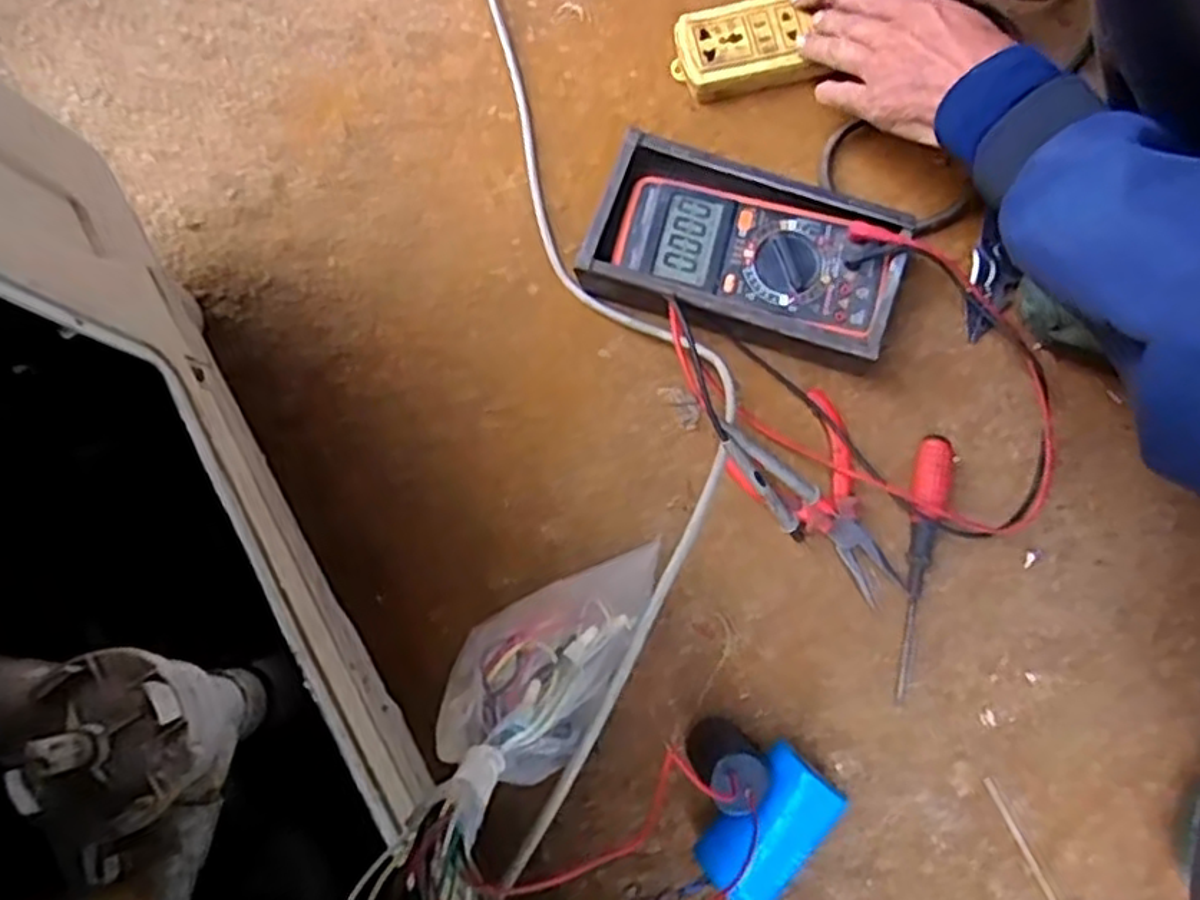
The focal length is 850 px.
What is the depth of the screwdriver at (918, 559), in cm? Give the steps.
Edges: (940, 434), (898, 701)
True span across the view ~ 17.3 cm
Apparent span = sqrt((940 - 898)**2 + (701 - 434)**2) = 270 px
Distance = focal length * true span / apparent span = 850 * 17.3 / 270 = 54.5 cm
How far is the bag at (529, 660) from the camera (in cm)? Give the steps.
Edges: (649, 542), (526, 786)
True span across the view ~ 13.5 cm
Apparent span = sqrt((649 - 526)**2 + (786 - 542)**2) = 273 px
Distance = focal length * true span / apparent span = 850 * 13.5 / 273 = 42.0 cm
